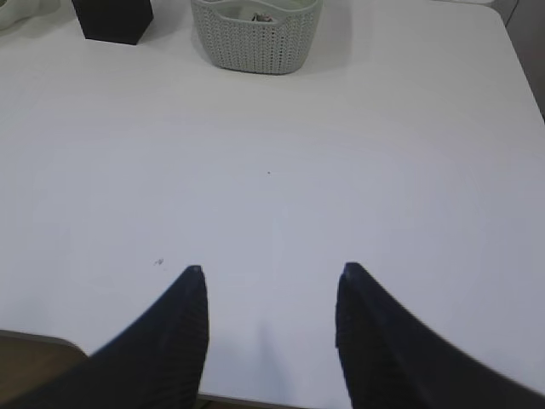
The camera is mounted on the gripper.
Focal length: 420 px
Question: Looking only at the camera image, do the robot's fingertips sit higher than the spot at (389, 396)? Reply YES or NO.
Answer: YES

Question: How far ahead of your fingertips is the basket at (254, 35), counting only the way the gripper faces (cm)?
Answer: about 40.4 cm

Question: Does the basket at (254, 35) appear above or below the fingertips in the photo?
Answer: above

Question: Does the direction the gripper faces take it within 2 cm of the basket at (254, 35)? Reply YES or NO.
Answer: NO

